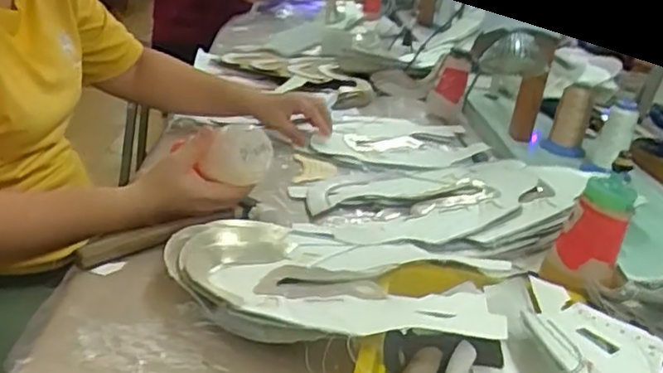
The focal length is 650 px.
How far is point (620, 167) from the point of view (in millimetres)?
569

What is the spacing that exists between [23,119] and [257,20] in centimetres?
76.3

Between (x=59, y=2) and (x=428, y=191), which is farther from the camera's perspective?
(x=59, y=2)

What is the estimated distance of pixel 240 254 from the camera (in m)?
0.627

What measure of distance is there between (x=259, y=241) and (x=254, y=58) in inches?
26.06

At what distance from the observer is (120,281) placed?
596 mm

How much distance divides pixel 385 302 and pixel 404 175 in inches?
12.59

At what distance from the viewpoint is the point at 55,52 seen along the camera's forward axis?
0.841 m

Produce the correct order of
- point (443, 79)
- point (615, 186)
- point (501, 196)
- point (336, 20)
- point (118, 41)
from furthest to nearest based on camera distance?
1. point (336, 20)
2. point (443, 79)
3. point (118, 41)
4. point (501, 196)
5. point (615, 186)

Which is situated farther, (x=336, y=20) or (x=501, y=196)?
(x=336, y=20)

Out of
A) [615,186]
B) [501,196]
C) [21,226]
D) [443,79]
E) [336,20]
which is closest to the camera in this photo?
[615,186]

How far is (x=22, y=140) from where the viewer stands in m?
0.706

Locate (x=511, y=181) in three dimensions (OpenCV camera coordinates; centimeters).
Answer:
(21.0, -0.6, 75.7)

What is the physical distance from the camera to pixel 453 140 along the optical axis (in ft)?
3.296

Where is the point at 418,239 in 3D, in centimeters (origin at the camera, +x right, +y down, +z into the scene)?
(8.9, 5.5, 66.2)

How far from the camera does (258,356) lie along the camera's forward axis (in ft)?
1.680

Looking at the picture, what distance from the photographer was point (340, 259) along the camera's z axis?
0.622m

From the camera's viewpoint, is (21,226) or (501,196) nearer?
(21,226)

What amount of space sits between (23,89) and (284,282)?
0.397 meters

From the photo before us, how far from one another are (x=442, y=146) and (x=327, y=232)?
0.358m

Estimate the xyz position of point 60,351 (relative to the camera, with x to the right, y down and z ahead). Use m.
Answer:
(-0.209, 0.128, 0.501)

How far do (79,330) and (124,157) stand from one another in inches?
66.63

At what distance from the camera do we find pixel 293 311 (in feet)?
1.737
